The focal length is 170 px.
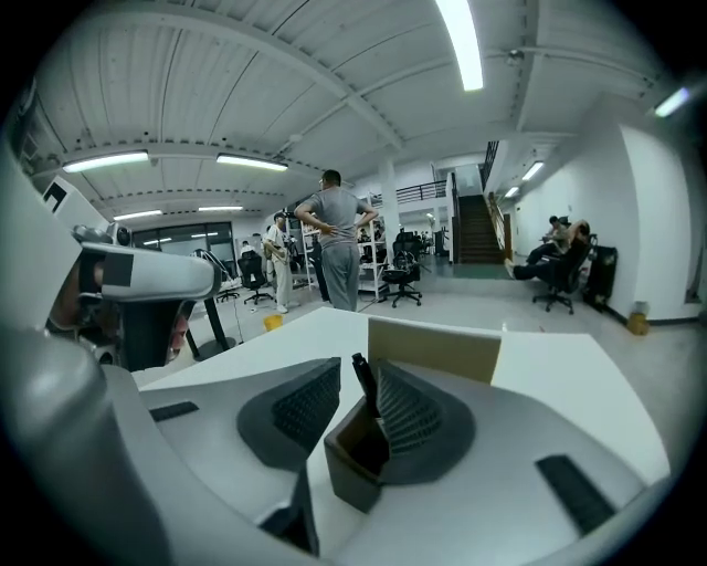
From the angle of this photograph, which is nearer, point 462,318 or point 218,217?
point 462,318

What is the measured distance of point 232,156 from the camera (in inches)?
68.93

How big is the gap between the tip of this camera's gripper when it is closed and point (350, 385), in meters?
0.193

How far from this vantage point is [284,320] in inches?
102.18

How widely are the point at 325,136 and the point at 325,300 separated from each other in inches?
117.69

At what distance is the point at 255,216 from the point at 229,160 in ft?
12.612

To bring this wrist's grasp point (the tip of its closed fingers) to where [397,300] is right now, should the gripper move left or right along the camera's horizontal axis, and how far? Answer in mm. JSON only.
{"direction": "right", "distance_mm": 668}

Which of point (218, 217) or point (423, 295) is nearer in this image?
point (423, 295)

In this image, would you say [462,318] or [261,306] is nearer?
[462,318]

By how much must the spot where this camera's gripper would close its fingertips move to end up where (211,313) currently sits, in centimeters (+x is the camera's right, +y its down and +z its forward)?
(-160.2, 32.1, 142.0)

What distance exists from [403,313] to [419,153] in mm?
2895

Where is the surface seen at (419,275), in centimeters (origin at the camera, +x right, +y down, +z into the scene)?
(98.0, -6.7, 243.6)

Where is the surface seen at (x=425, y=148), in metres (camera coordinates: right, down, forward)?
(1.267, -2.340, 2.387)

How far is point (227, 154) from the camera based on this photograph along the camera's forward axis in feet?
5.543

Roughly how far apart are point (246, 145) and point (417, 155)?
302.3cm

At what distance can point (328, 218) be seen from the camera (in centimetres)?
145.5

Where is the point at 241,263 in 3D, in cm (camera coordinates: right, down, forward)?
(-243.5, -35.7, 319.1)

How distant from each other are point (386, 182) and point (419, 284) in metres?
2.070

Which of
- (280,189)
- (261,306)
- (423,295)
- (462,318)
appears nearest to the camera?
(462,318)

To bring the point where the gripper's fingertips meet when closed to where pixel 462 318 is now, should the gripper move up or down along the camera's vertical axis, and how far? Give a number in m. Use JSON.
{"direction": "down", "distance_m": 0.433}

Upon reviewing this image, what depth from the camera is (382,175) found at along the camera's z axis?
292.0 centimetres

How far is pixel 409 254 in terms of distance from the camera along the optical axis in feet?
8.510

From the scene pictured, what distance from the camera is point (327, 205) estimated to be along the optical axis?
1.409 meters

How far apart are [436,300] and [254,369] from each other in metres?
2.742

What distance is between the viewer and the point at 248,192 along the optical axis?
3.822 metres

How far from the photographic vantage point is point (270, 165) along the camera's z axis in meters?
2.252

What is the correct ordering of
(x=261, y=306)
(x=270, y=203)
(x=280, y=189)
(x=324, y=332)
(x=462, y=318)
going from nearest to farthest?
(x=324, y=332) → (x=462, y=318) → (x=261, y=306) → (x=280, y=189) → (x=270, y=203)
